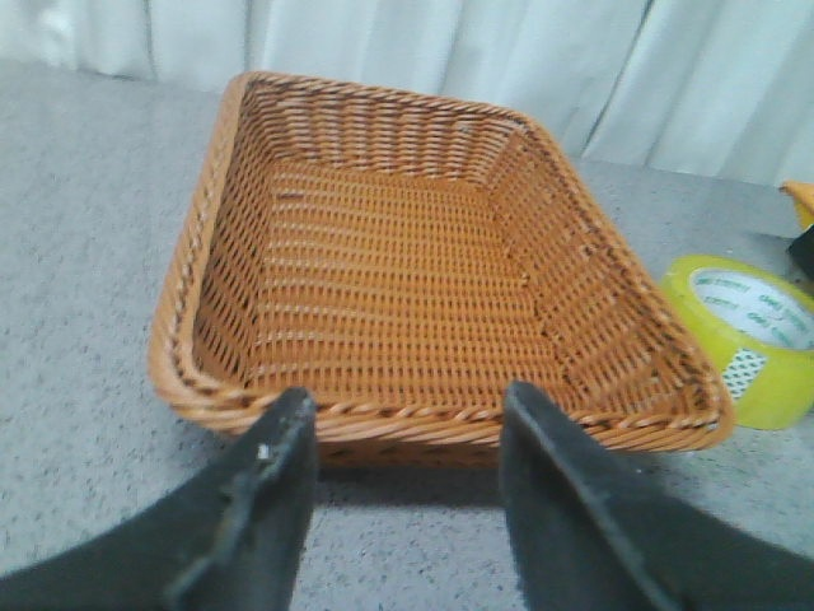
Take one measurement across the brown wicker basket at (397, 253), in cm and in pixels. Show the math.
True span ≈ 24.6 cm
Edge pixels: (176, 248), (681, 324)
Apparent span = √((681 - 176)² + (324 - 248)²) = 511 px
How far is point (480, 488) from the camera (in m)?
0.293
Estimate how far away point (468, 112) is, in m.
0.501
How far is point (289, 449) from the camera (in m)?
0.089
